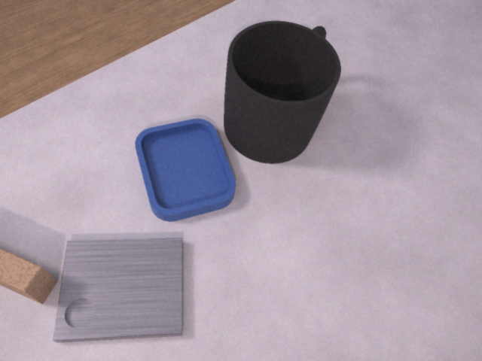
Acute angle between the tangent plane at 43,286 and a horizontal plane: 90 degrees
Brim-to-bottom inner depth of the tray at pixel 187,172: 0.8 cm
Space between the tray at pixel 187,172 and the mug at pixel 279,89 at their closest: 0.9 cm
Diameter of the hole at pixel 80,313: 2.0 cm
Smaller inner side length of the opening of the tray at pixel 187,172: 6.0 cm
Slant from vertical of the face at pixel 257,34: 0 degrees
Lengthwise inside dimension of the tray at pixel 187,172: 7.5 cm
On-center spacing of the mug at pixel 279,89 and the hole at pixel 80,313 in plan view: 21.8 cm
